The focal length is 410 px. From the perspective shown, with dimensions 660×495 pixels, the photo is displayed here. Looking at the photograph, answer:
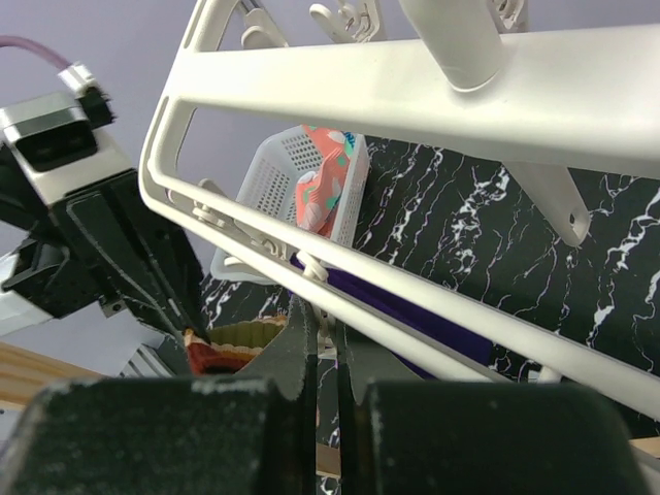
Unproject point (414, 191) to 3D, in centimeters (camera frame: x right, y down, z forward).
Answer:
(14.3, -10.9, 72.3)

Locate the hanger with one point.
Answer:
(433,87)

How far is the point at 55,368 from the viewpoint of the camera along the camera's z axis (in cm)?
19.5

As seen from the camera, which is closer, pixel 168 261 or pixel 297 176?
pixel 168 261

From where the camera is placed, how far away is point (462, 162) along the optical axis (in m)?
0.700

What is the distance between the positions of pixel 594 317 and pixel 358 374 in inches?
19.70

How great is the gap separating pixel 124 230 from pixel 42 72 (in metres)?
0.594

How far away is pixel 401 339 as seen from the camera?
98 mm

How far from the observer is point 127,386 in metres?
0.034

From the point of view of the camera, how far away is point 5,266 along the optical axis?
1.159 feet

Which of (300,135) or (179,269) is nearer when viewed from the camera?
(179,269)

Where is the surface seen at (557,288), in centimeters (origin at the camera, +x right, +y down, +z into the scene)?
(28.5, 4.6, 51.2)

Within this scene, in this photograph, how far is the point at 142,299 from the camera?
0.263 metres

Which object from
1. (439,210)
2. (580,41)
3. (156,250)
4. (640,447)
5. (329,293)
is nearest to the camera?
(580,41)

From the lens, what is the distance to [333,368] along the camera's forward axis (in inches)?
3.29

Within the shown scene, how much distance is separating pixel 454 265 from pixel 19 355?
0.532 meters

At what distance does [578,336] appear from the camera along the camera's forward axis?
472mm

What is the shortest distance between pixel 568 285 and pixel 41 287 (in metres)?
0.572

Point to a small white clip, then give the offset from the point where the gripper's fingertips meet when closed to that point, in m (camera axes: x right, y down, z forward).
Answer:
(315, 276), offset (-0.004, -0.012, -0.027)
